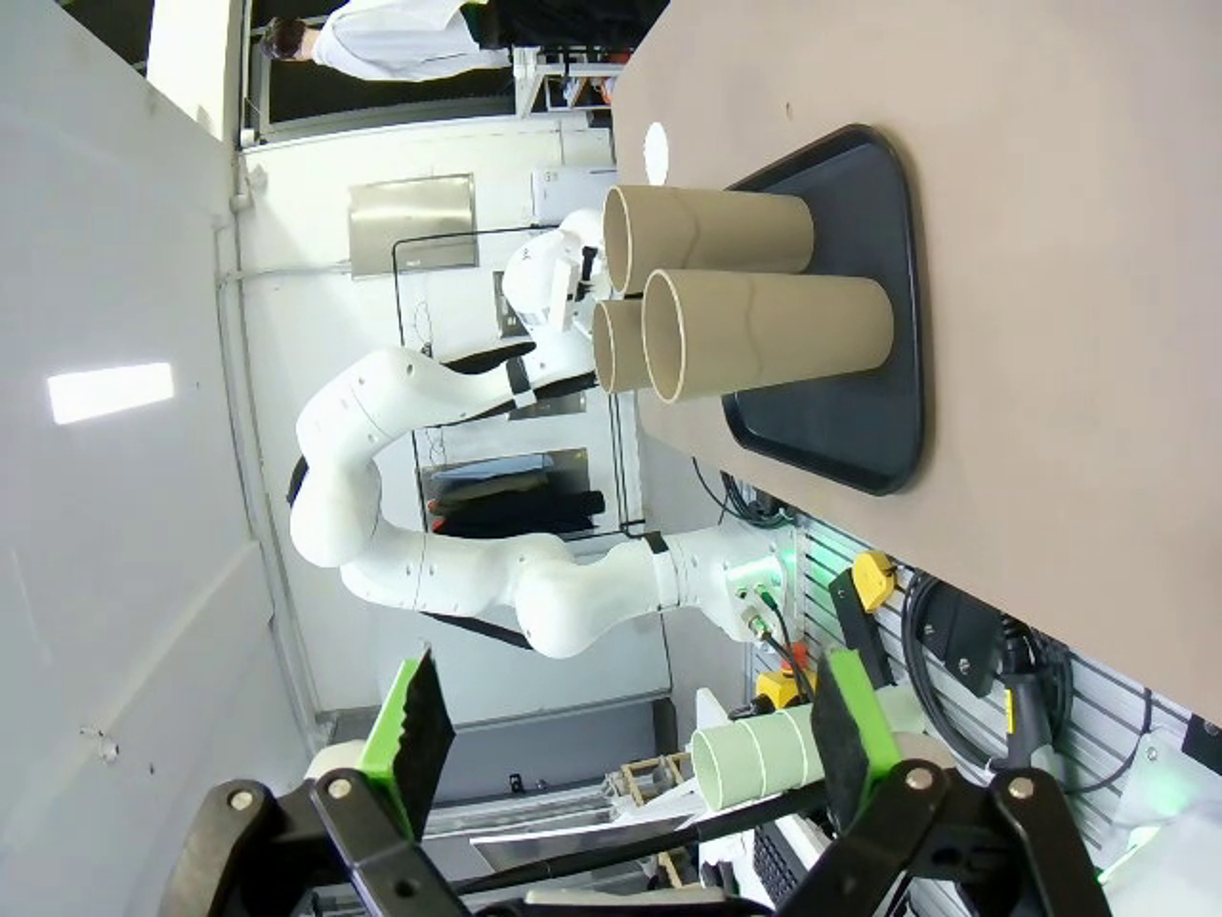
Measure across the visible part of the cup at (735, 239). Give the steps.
Real size ~ 17.1 cm
Endpoints: (604, 239), (814, 239)
Size in pixels = 814 - 604 = 210 px
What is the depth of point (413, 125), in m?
3.959
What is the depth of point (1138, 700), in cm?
38.9
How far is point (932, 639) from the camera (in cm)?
64.1
